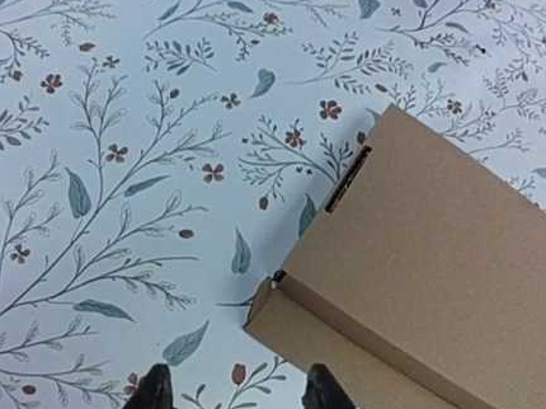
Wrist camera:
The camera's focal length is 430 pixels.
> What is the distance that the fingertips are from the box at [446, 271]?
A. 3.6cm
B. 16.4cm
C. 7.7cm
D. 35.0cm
B.
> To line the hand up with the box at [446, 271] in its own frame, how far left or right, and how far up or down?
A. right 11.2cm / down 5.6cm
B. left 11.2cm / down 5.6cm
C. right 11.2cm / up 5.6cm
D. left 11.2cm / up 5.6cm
A.
